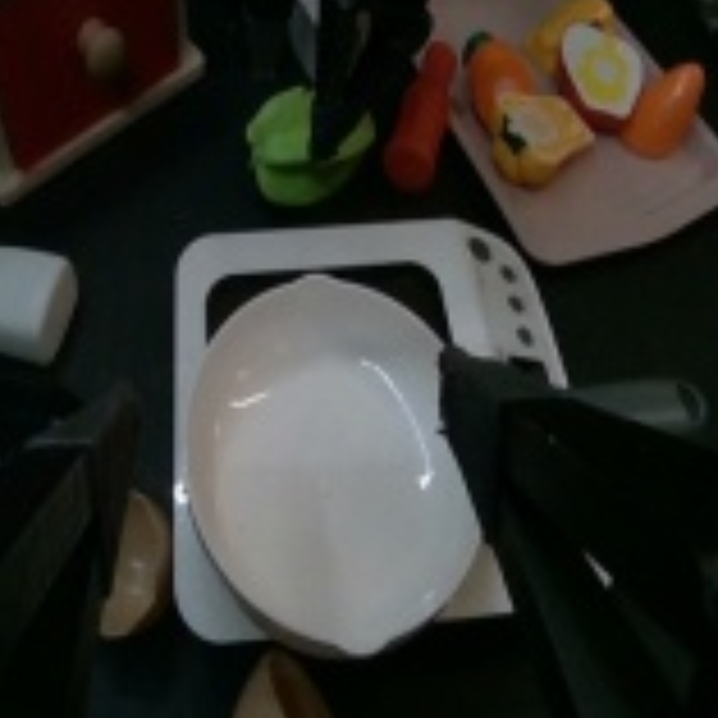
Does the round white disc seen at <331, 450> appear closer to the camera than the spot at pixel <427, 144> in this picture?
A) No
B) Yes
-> B) Yes
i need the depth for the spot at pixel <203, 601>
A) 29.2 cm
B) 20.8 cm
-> A) 29.2 cm
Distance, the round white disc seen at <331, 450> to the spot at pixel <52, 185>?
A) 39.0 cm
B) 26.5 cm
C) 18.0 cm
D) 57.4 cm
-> B) 26.5 cm
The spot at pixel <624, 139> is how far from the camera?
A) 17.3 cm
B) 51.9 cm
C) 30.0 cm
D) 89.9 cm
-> B) 51.9 cm
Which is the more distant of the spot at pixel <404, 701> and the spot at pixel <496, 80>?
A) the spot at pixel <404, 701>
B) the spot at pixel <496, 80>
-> B) the spot at pixel <496, 80>
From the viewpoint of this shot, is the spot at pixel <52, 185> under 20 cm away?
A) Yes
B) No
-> B) No
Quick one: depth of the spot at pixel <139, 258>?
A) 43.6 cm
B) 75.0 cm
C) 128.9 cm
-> A) 43.6 cm
